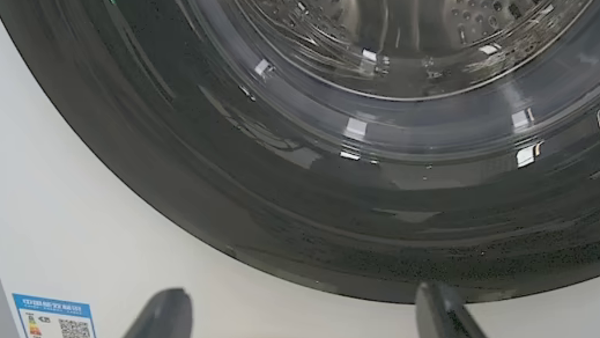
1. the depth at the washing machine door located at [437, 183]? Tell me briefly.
About 376 mm.
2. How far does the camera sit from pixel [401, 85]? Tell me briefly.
395 mm, roughly.
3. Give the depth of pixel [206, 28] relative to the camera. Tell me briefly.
Estimated at 358 mm.
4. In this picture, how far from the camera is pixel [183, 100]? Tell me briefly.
Close to 355 mm.
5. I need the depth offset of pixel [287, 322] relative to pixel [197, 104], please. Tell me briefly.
Around 124 mm deeper.
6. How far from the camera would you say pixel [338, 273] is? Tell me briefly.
397 mm, roughly.
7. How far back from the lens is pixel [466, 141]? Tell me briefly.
395 mm or so.
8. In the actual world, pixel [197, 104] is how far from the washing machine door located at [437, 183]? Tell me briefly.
Around 162 mm.
